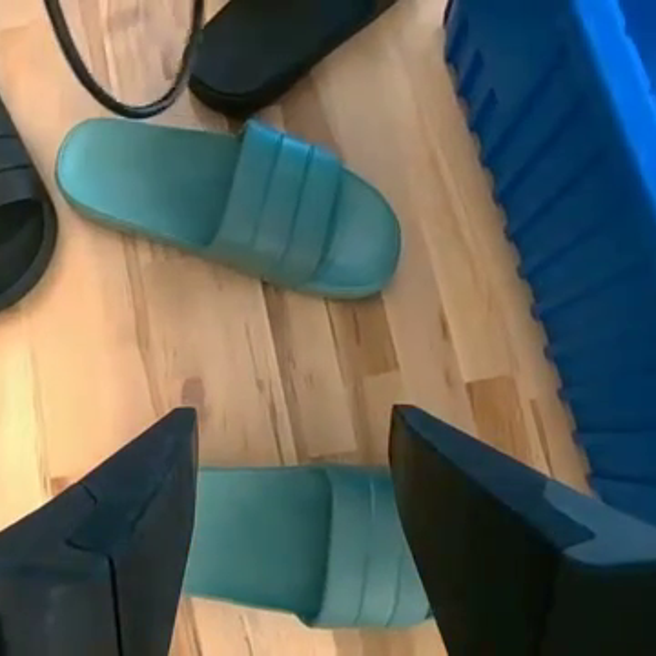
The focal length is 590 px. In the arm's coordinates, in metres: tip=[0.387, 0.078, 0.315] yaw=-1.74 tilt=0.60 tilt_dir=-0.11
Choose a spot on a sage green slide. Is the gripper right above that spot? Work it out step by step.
Sage green slide: pixel (287, 536)
Going straight down, the gripper lands at: (273, 464)
Error right in the image ≈ 0.008 m
Error up in the image ≈ -0.047 m
Image right, in the arm's axes = (cos(yaw), sin(yaw)) = (cos(-1.74), sin(-1.74)) = (-0.168, -0.986)
Image up, in the arm's axes = (-sin(yaw), cos(yaw)) = (0.986, -0.168)
Move = error right × image right + error up × image up = 0.008 × (-0.168, -0.986) + (-0.047) × (0.986, -0.168) = (-0.048, 0.000) m
Goal = tip + move = (0.387, 0.078) + (-0.048, 0.000) = (0.339, 0.078) m
Distance to move = √((-0.048)² + 0.000²) = 0.048 m
Lined up (within 0.02 m)? 0.048 ≥ 0.02, so no
